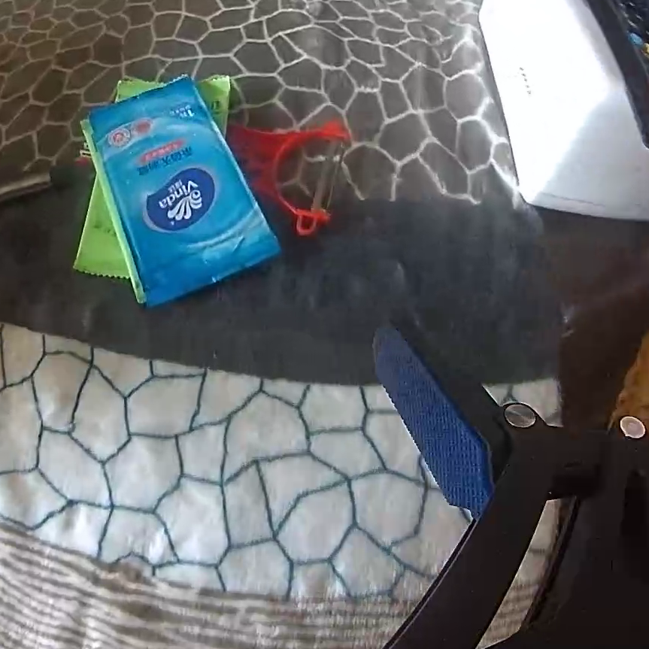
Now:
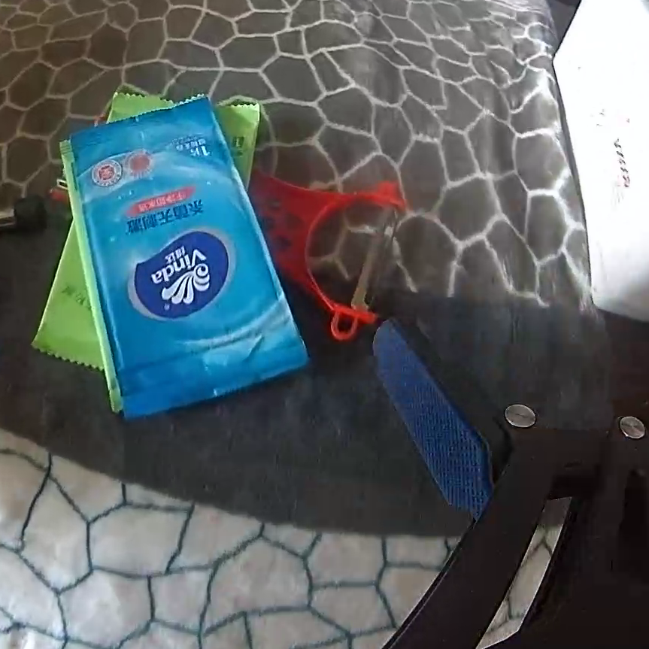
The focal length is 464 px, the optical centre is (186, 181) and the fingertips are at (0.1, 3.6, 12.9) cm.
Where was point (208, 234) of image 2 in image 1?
[198, 169]
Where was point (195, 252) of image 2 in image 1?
[190, 182]
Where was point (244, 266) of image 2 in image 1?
[226, 187]
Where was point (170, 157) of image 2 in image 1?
[165, 120]
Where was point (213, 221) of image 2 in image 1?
[200, 160]
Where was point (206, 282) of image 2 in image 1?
[199, 202]
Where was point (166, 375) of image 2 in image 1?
[176, 272]
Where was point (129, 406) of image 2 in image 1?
[150, 298]
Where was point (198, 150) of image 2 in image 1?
[185, 113]
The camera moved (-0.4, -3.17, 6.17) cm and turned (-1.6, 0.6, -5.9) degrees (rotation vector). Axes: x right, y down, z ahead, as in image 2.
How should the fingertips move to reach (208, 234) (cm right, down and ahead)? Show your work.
Same point in image 1: (198, 169)
Lens distortion: small
Without the rotation = (198, 169) rotated by (1.6, -0.6, 5.9) degrees = (195, 157)
Shift in y = 157 - 234 = -77 px
Pixels from centre = 157 - 181 = -24 px
Depth = (focal length * move down - pixels from centre * move ahead) / shift = (464 * (-3.17) - (-24) * 6.17) / (-77) = (-1470.88 - (-148.08)) / (-77) = -1322.8 / (-77) = 17.2 cm
Right of the camera = (x - centre x) * depth / focal length = (208 - 186) * 17.2 / 464 = 0.8 cm
Down from the camera = (y - centre y) * depth / focal length = (234 - 181) * 17.2 / 464 = 2.0 cm
From the fingertips = (right, down, depth) - fingertips = (0.8, 2.0, 17.2) - (0.1, 3.6, 12.9) = (0.7, -1.6, 4.3) cm
Would the fingertips close on that exact spot? no
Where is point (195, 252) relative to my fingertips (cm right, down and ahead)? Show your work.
Same point in image 1: (190, 182)
Lens distortion: small
Without the rotation = (190, 182) rotated by (1.6, -0.6, 5.9) degrees = (186, 169)
Shift in y = 169 - 252 = -83 px
Pixels from centre = 169 - 181 = -12 px
Depth = (focal length * move down - pixels from centre * move ahead) / shift = (464 * (-3.17) - (-12) * 6.17) / (-83) = (-1470.88 - (-74.04)) / (-83) = -1396.84 / (-83) = 16.8 cm
Right of the camera = (x - centre x) * depth / focal length = (195 - 186) * 16.8 / 464 = 0.3 cm
Down from the camera = (y - centre y) * depth / focal length = (252 - 181) * 16.8 / 464 = 2.6 cm
From the fingertips = (right, down, depth) - fingertips = (0.3, 2.6, 16.8) - (0.1, 3.6, 12.9) = (0.2, -1.0, 3.9) cm
Would the fingertips close on that exact spot? no
